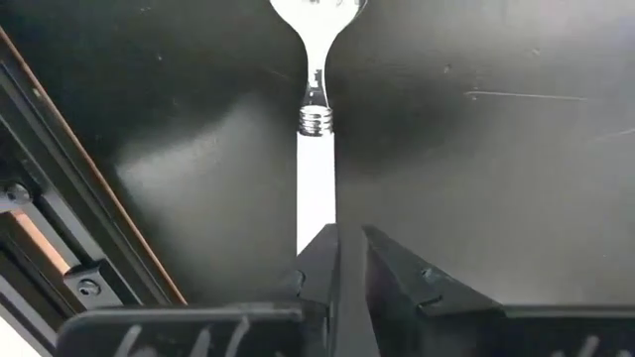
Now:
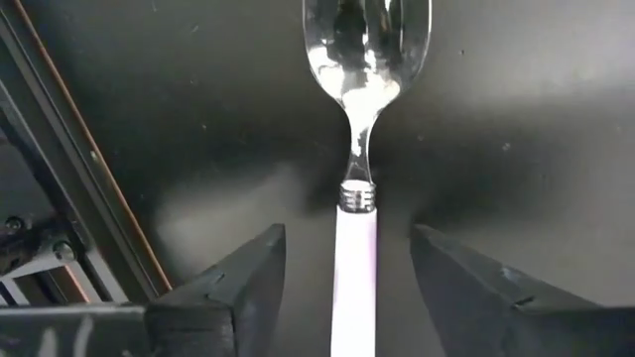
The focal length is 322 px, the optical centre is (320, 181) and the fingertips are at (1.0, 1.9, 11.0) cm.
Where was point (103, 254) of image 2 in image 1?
[63, 196]
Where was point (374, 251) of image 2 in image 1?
[333, 172]
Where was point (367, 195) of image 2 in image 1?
[325, 119]
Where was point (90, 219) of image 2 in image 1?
[43, 160]
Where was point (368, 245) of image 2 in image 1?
[327, 166]
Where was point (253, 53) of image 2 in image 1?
out of view
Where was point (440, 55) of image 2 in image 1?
out of view
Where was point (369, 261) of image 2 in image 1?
[329, 181]
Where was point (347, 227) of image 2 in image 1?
[307, 150]
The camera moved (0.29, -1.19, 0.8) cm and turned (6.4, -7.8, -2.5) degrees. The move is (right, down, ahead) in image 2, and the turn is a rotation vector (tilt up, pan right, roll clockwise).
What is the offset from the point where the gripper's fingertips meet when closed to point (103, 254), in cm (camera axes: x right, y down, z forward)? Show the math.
In image 1: (63, 196)
Lens distortion: small
Corrected for the turn = (63, 196) rotated by (-6.4, 7.8, 2.5) degrees = (125, 220)
Parallax in y = 220 - 254 = -34 px
Pixels from centre = 220 - 181 = 39 px
Depth = (focal length * move down - pixels from centre * move ahead) / parallax = (322 * (-1.19) - 39 * 0.8) / (-34) = (-383.18 - 31.2) / (-34) = -414.38 / (-34) = 12.2 cm
Right of the camera = (x - centre x) * depth / focal length = (103 - 320) * 12.2 / 322 = -8.2 cm
Down from the camera = (y - centre y) * depth / focal length = (254 - 181) * 12.2 / 322 = 2.8 cm
Offset = (right, down, depth) - fingertips = (-8.2, 2.8, 12.2) - (1.0, 1.9, 11.0) = (-9.2, 0.9, 1.2) cm
Between the fingers? no
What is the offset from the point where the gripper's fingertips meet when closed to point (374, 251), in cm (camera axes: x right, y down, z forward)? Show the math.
In image 1: (333, 172)
Lens distortion: small
Corrected for the turn = (333, 172) rotated by (-6.4, 7.8, 2.5) degrees = (377, 210)
Parallax in y = 210 - 251 = -41 px
Pixels from centre = 210 - 181 = 29 px
Depth = (focal length * move down - pixels from centre * move ahead) / parallax = (322 * (-1.19) - 29 * 0.8) / (-41) = (-383.18 - 23.2) / (-41) = -406.38 / (-41) = 9.9 cm
Right of the camera = (x - centre x) * depth / focal length = (374 - 320) * 9.9 / 322 = 1.7 cm
Down from the camera = (y - centre y) * depth / focal length = (251 - 181) * 9.9 / 322 = 2.2 cm
Offset = (right, down, depth) - fingertips = (1.7, 2.2, 9.9) - (1.0, 1.9, 11.0) = (0.7, 0.3, -1.1) cm
Between the fingers? yes
